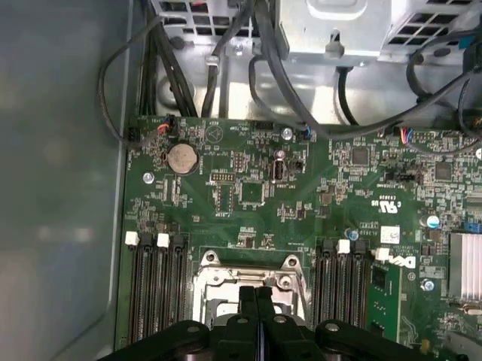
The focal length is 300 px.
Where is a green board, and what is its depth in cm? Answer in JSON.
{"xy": [369, 186], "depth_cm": 20.6}
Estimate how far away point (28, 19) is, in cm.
11.4
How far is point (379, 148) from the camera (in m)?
0.207
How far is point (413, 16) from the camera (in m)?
0.182
